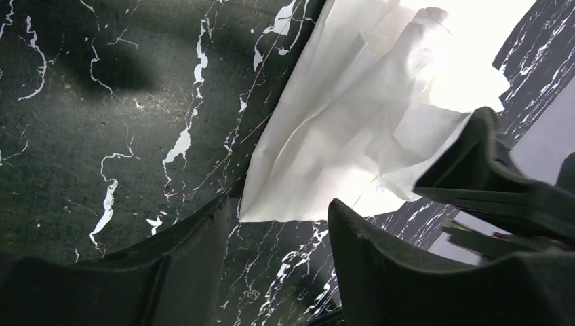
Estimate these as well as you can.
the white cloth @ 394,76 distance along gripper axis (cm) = 7
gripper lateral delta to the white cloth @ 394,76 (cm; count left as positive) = -7
